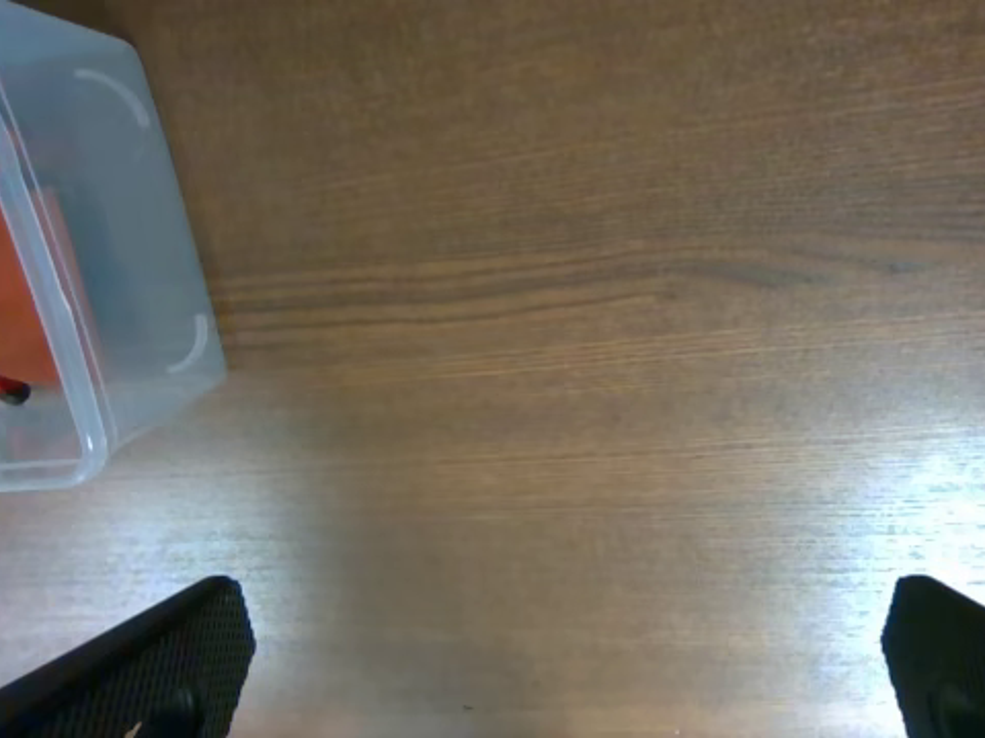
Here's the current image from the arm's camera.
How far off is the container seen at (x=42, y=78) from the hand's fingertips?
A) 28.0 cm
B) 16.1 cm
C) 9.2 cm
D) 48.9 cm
A
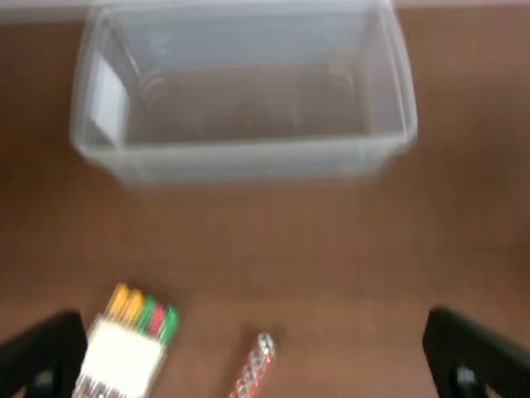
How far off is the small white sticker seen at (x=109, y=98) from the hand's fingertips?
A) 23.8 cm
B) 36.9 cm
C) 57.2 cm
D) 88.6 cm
B
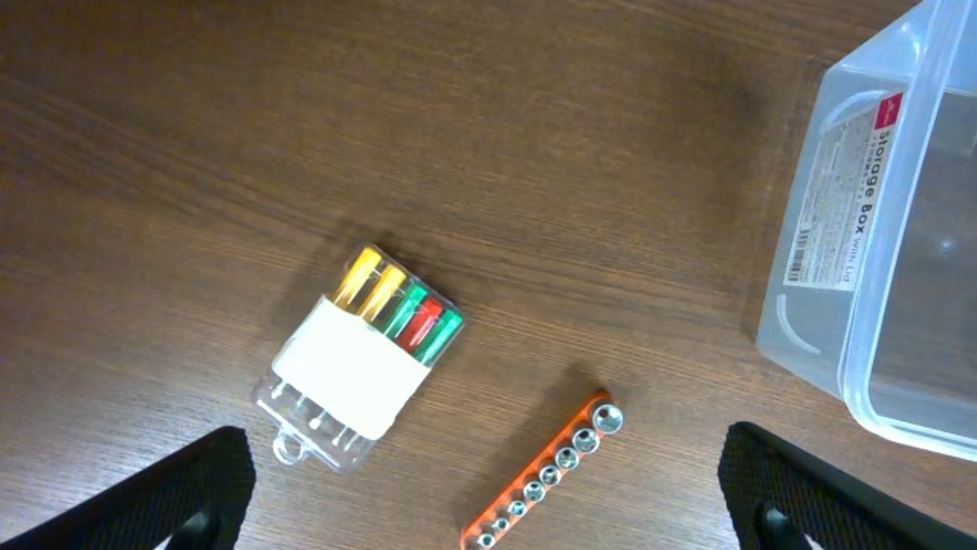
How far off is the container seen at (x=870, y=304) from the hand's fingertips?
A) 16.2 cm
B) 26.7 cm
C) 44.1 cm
A
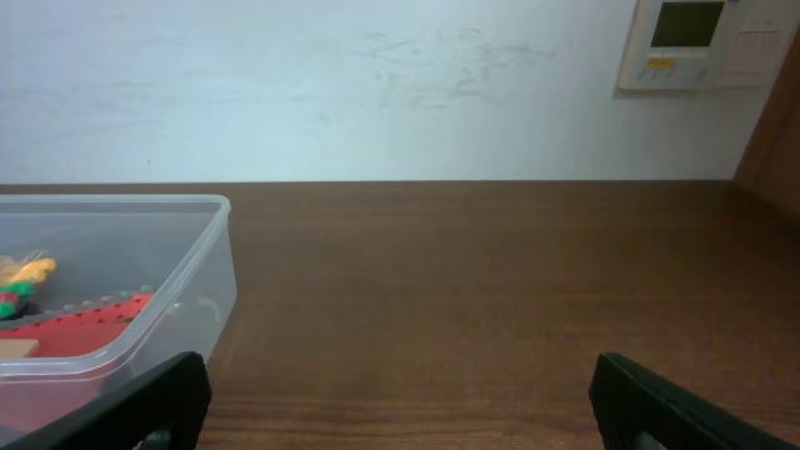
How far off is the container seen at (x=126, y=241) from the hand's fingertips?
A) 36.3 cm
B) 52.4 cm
A
